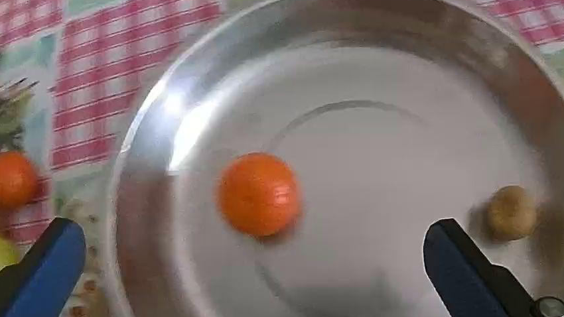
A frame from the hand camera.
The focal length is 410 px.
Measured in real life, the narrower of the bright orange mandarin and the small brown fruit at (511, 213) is the small brown fruit.
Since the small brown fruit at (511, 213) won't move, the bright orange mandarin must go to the right in the image to meet it.
